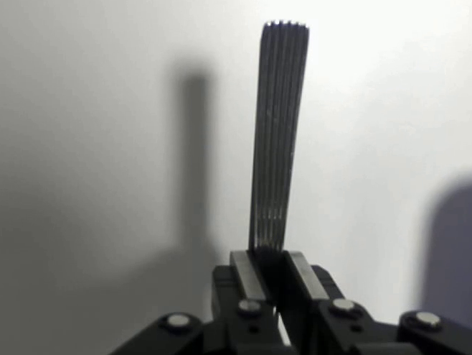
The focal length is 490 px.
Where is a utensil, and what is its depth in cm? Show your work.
Pixel: (278, 130)
Edge pixels: (267, 247), (285, 22)
Size in the image = sqrt((285 - 267)^2 + (247 - 22)^2) = 226 px
Actual size: about 6.9 cm
Depth = focal length * actual size / size in the image = 490 * 6.9 / 226 = 15.0 cm
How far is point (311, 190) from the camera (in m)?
0.202
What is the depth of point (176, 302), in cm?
21.2
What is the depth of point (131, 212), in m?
0.199
